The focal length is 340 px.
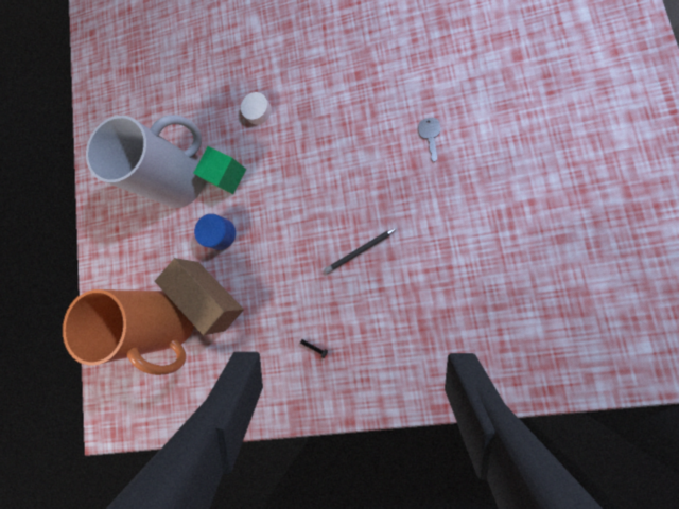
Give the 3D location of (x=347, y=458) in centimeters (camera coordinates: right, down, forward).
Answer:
(2.5, 64.2, 105.9)

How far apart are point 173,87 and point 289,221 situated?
0.265 meters

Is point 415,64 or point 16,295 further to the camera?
point 16,295

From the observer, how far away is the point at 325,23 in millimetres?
442

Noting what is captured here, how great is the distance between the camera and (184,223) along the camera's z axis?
44.6 cm

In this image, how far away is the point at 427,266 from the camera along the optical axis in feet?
1.247

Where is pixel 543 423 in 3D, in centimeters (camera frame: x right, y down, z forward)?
(69.6, 57.7, 114.9)

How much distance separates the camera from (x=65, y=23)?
5.853 ft

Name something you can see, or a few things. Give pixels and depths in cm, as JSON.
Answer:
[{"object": "cylinder", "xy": [214, 231], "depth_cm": 40.4}, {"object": "box", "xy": [198, 296], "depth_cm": 37.6}, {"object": "bolt", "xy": [314, 348], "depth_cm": 38.7}, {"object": "mug", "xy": [141, 328], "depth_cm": 33.9}, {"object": "key", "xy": [430, 134], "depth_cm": 39.5}, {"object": "pen", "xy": [359, 250], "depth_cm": 39.0}]

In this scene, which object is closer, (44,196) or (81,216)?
(81,216)

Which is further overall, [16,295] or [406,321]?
[16,295]

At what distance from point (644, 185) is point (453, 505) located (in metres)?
0.752

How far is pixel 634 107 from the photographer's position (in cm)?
35.9

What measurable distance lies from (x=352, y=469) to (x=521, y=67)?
1.048 meters

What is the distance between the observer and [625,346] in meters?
0.335

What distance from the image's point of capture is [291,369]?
1.297ft

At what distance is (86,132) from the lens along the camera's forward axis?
49.5 centimetres

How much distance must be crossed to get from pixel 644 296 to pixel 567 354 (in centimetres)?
9.5
